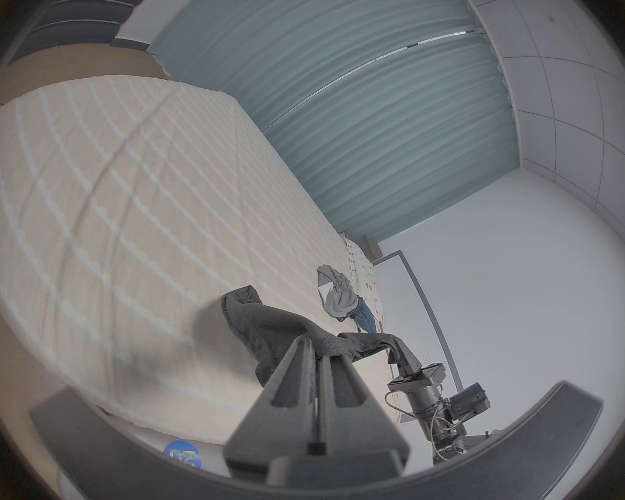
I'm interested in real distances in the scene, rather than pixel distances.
pixel (152, 244) ↔ pixel (167, 242) distance - 3.2 cm
nearest pick (pixel (152, 244), pixel (371, 238)) - pixel (152, 244)
pixel (167, 242) distance to camera - 29.0 cm
pixel (402, 158) depth value - 145.9 cm
pixel (218, 254) distance from lens - 39.7 cm
shallower of pixel (302, 287) and pixel (160, 249) - pixel (160, 249)
Distance (pixel (160, 249), pixel (302, 287)) - 48.7 cm
